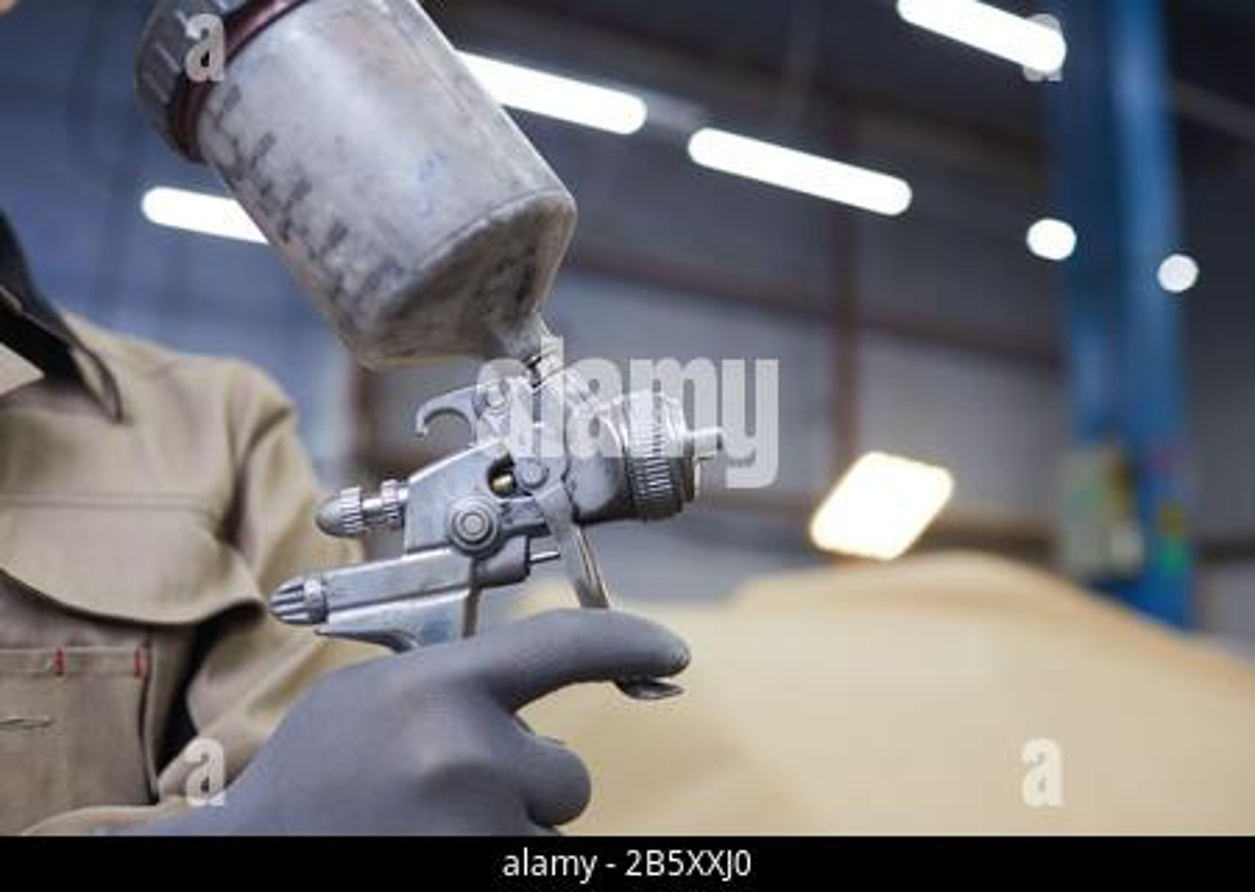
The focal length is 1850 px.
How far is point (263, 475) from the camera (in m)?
0.807
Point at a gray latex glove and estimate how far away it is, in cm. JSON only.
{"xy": [439, 734], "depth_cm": 56.8}
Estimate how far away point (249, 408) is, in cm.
82.8
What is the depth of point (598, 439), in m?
0.595
